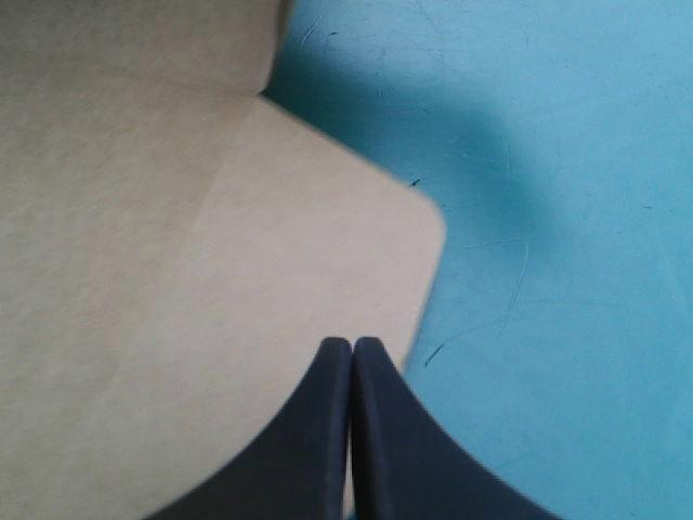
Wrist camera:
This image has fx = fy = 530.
how much further forward from fingertips to the lid seen at (x=164, y=272)
Answer in centimeters. Answer in JSON.
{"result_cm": 11.2}
The gripper must shift which way to line up with the lid seen at (x=164, y=272), left or right? Answer in JSON.
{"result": "left"}
